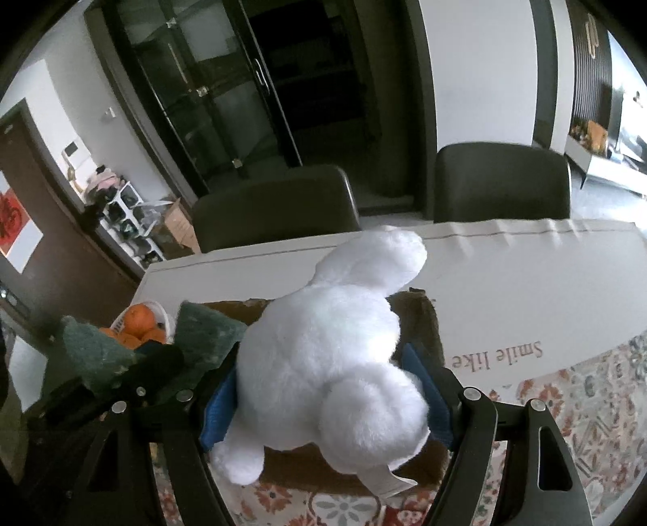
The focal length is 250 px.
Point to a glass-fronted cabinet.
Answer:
[218,101]

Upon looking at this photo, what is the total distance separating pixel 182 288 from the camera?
0.488m

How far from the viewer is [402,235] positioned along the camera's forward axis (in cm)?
10.7

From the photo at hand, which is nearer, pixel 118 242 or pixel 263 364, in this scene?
pixel 263 364

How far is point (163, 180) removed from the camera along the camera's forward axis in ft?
4.097

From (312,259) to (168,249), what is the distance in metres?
1.526

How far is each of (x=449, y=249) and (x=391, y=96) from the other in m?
1.091

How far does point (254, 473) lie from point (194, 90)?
1511mm

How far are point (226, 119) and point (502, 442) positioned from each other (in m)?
1.562

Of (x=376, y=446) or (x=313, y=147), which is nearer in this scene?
(x=376, y=446)

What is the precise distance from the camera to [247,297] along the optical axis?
42.5 cm

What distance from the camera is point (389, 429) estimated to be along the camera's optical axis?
0.209 ft

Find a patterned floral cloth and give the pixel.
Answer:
(599, 405)

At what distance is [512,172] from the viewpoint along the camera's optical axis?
370 millimetres

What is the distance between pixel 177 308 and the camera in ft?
1.496

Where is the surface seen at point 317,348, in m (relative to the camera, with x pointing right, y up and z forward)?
(-0.003, -0.023, 0.081)

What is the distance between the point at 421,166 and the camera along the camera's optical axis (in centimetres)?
122.9

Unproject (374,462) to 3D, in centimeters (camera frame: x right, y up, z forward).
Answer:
(1.5, -5.8, 6.2)

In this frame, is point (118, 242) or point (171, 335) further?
point (118, 242)
